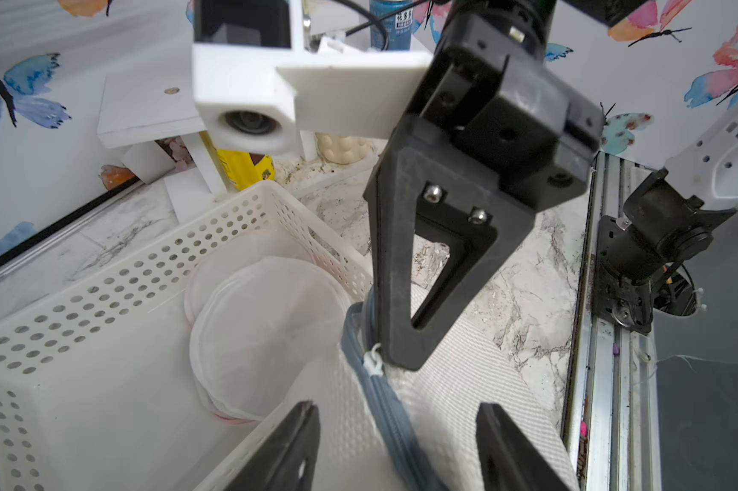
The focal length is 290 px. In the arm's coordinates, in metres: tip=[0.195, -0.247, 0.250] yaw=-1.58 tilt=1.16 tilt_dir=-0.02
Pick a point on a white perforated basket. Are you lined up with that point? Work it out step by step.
White perforated basket: at (116, 281)
Where the gripper would land if it went straight down: (386, 475)
Gap right in the picture ≈ -0.300 m
Gap up in the picture ≈ 0.156 m
Picture right, in the arm's axes = (cos(yaw), sin(yaw)) = (cos(-1.58), sin(-1.58)) = (-0.009, -1.000)
Picture up, in the arm's axes = (-sin(yaw), cos(yaw)) = (1.000, -0.009)
Move = gap right × picture right + gap up × picture up = -0.300 × (-0.009, -1.000) + 0.156 × (1.000, -0.009) = (0.159, 0.299) m
Goal = tip + move = (0.195, -0.247) + (0.159, 0.299) = (0.354, 0.052) m
Distance to move = √(0.159² + 0.299²) = 0.339 m
Lined up (within 0.02 m)? 0.339 ≥ 0.02, so no
